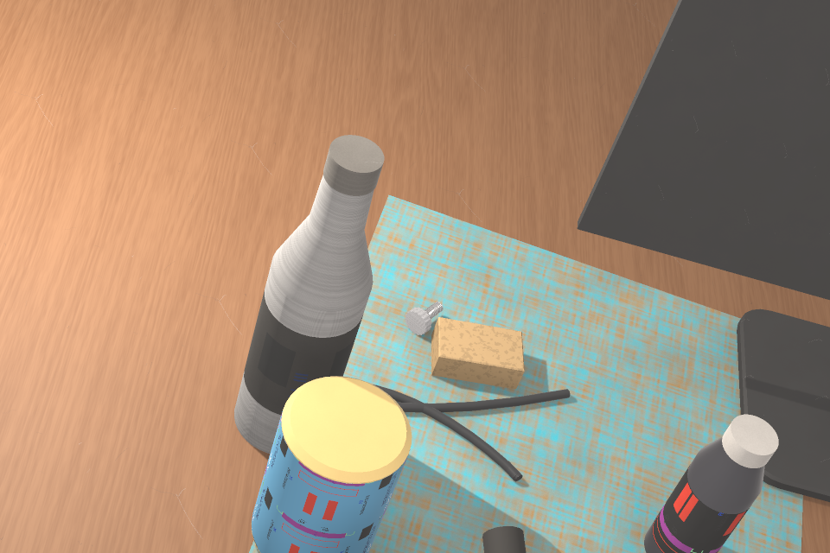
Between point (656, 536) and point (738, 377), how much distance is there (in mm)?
193

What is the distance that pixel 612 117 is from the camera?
1.232 meters

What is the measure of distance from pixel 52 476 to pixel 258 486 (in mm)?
124

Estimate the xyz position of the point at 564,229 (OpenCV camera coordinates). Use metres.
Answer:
(0.118, -0.037, 1.112)

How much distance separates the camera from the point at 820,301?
1.128 meters

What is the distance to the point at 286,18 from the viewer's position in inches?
47.81

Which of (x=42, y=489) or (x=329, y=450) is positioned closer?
(x=329, y=450)

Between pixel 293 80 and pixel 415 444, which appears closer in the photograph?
pixel 415 444

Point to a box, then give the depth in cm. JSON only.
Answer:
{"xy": [477, 353], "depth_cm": 96.5}

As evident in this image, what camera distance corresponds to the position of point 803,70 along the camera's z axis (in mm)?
836

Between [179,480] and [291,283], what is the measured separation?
0.156m

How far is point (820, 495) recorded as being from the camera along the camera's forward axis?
0.974 meters

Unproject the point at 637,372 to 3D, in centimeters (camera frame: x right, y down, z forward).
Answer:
(16.1, 7.0, 102.2)

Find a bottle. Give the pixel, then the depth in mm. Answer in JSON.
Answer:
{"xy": [312, 293], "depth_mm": 792}

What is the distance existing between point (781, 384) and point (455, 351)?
0.834ft

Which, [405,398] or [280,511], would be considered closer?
[280,511]

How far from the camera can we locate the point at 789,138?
87.1 cm

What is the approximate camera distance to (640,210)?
92.6 cm

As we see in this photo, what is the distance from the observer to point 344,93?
1.162 metres
